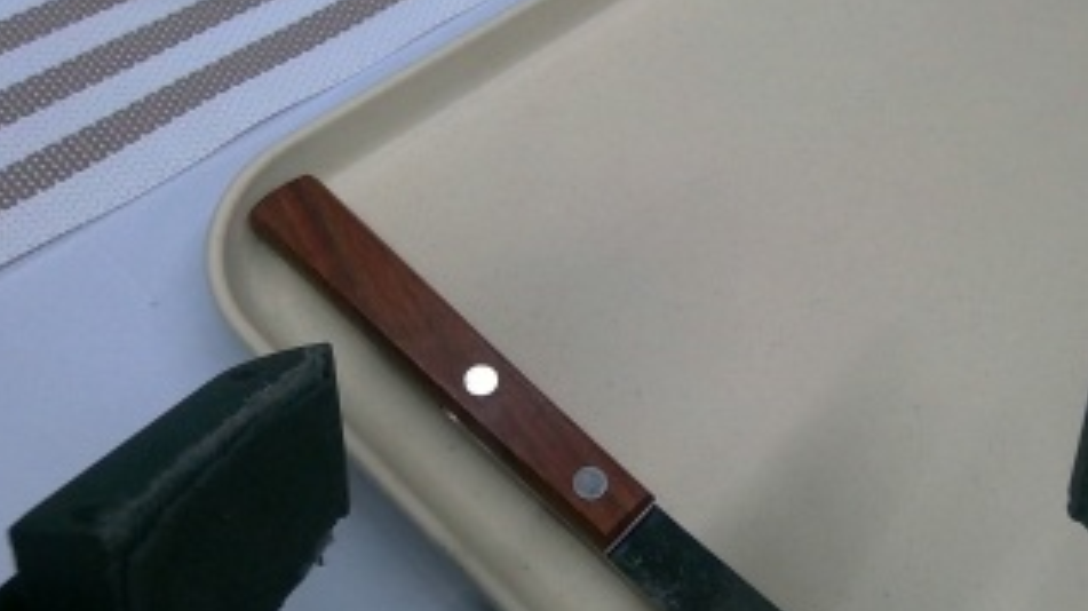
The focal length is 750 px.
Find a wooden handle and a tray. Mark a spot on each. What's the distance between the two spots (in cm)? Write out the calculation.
Wooden handle: pixel (300, 217), depth ≈ 15.0 cm
Tray: pixel (866, 159), depth ≈ 19.1 cm
Offset across the image ≈ 12.8 cm
Depth offset = 19.1 − 15.0 = 4.1 cm
Total distance = √(offset across the image² + depth offset²) = √(12.8² + 4.1²) = 13.4 cm
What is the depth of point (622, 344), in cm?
15.6
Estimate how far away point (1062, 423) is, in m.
0.158
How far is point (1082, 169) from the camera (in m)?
0.200
